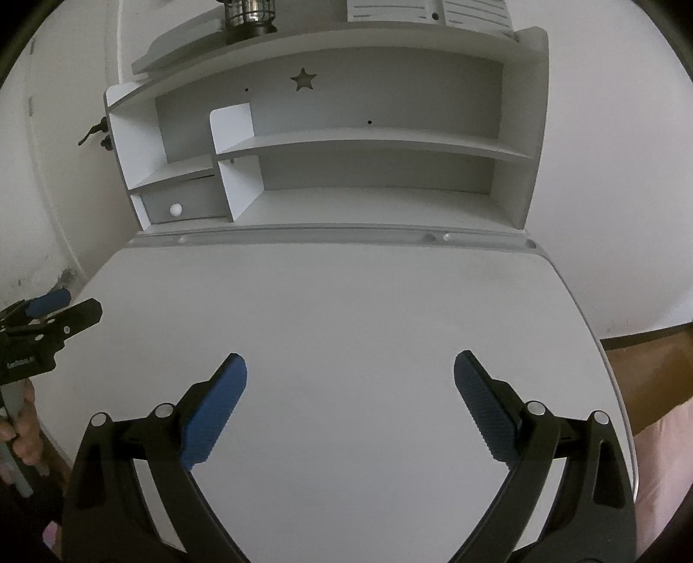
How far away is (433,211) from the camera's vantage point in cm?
40.8

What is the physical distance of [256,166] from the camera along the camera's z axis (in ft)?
1.552

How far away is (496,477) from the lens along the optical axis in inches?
4.82

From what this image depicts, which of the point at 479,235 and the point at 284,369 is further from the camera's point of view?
the point at 479,235

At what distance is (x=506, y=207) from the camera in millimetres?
397

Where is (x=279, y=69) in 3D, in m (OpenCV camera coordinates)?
(-0.124, -0.383, 0.357)

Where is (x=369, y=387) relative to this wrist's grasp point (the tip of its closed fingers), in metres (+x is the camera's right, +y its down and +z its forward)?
(0.015, 0.045, 0.061)

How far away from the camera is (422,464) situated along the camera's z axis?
0.463 ft

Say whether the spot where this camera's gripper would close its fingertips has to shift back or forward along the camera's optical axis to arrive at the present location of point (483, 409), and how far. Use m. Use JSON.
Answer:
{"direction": "back", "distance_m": 0.051}

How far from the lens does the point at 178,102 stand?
1.272 feet

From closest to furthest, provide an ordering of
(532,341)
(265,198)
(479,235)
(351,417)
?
(351,417), (532,341), (479,235), (265,198)

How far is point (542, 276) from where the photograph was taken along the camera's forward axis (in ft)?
0.896

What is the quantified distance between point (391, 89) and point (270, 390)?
0.476 m

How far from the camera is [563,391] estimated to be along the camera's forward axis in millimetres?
159

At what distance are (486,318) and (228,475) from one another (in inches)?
10.28

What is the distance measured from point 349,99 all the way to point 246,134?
0.654 ft

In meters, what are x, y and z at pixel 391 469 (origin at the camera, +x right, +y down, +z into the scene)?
(0.029, 0.124, 0.141)

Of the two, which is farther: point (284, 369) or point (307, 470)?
point (284, 369)

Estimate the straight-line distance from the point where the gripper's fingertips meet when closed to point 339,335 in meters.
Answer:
0.102

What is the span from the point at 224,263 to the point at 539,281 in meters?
0.406

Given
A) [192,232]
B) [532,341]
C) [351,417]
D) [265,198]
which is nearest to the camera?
[351,417]

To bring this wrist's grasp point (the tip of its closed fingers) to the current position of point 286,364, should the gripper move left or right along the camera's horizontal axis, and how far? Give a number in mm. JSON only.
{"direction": "left", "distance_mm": 53}

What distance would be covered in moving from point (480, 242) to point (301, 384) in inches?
11.58

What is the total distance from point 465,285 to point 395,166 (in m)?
0.296

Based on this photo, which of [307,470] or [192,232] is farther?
[192,232]

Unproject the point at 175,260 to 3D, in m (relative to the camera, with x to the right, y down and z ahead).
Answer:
(-0.265, -0.032, 0.344)

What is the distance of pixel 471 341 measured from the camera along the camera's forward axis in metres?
0.215
